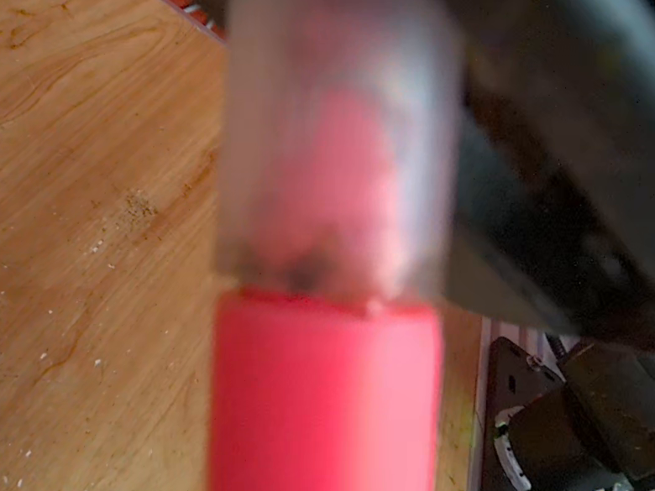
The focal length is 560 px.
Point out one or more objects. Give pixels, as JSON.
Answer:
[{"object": "clear pen cap", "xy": [332, 119]}]

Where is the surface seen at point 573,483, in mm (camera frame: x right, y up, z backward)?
(151, -139, -369)

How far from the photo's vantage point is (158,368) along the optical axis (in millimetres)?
307

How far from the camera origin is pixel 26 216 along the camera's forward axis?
0.319 metres

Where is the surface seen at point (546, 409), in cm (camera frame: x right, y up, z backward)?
(14.0, -10.0, -38.5)

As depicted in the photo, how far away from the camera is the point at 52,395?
26.7cm

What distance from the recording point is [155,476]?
271 mm

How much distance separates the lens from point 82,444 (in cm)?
26.1

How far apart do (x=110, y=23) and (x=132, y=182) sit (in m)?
0.178

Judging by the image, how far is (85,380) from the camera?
0.281 metres

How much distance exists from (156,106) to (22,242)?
0.572 ft

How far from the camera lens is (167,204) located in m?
0.386

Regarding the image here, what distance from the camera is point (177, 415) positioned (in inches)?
11.69
